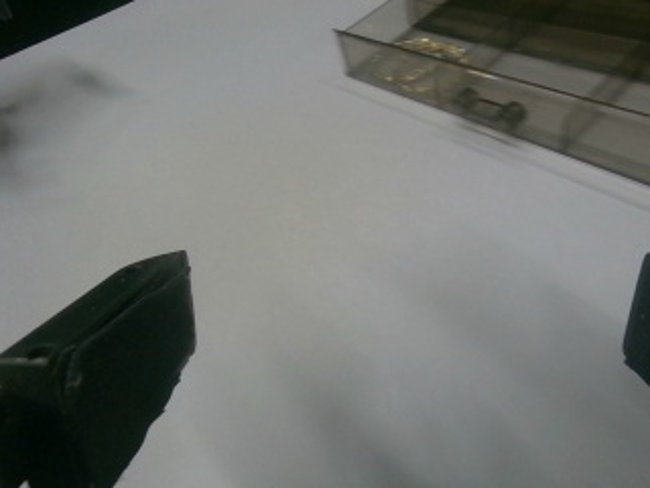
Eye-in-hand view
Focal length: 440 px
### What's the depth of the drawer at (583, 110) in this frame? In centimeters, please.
17 centimeters

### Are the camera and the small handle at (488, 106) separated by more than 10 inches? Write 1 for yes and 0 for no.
0

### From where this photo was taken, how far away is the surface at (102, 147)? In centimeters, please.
30 centimeters

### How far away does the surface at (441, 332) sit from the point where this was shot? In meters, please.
0.15 meters

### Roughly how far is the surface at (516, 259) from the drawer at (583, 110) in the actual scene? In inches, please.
3 inches

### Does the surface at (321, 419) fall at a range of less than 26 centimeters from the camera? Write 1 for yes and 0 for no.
1

